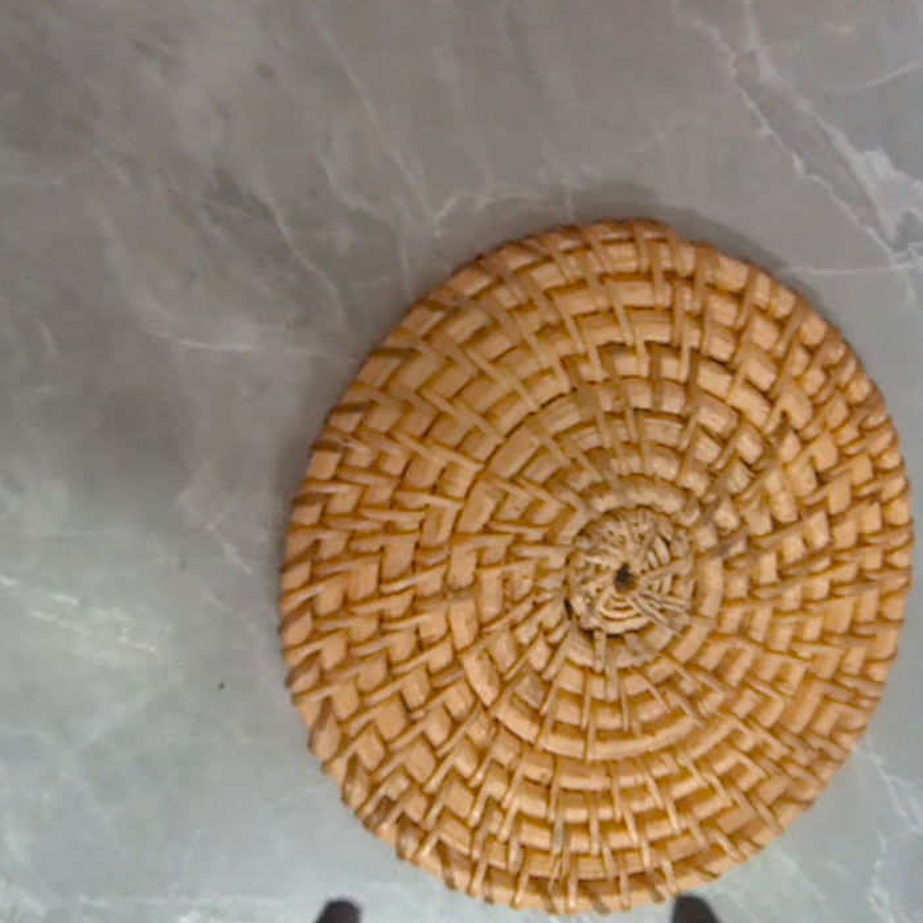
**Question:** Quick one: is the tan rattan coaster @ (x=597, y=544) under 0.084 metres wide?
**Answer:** Nope.

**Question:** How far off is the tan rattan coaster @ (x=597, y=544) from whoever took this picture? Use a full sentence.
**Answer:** The range from the camera to the tan rattan coaster @ (x=597, y=544) is 14.5 centimetres.

